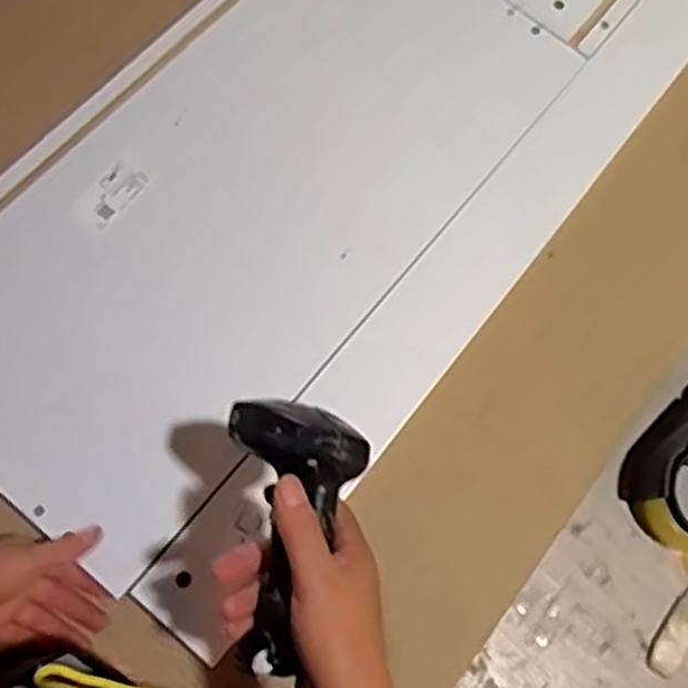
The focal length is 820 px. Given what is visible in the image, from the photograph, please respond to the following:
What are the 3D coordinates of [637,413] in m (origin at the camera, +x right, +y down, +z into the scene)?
(0.262, 0.062, 0.734)

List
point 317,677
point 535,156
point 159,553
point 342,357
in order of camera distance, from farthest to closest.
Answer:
point 535,156
point 342,357
point 159,553
point 317,677

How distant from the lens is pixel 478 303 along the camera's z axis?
0.729 m

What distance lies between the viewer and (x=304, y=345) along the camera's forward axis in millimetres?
686

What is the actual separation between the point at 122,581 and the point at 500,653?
304mm

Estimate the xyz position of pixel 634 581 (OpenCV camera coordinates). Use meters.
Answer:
(0.245, 0.199, 0.696)

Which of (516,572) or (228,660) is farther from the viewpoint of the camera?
(516,572)

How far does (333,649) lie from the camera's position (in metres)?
0.414

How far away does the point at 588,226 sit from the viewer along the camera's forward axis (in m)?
0.766

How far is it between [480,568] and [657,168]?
1.356ft

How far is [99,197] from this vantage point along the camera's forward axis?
2.279 ft

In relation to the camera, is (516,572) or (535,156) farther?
(535,156)

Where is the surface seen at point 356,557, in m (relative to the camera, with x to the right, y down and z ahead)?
(0.007, 0.115, 0.446)

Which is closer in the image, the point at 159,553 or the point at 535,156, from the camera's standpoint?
the point at 159,553

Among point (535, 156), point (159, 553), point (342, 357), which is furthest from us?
point (535, 156)

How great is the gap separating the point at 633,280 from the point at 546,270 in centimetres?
8.5

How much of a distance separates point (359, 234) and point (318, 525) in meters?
0.340

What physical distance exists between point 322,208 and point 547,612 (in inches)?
15.40

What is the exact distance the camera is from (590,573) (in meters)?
0.692

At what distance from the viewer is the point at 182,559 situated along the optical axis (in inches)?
24.55

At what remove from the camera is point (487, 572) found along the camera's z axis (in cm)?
68.5

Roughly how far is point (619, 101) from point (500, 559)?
0.450 m

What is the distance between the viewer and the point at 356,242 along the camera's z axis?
2.347 ft
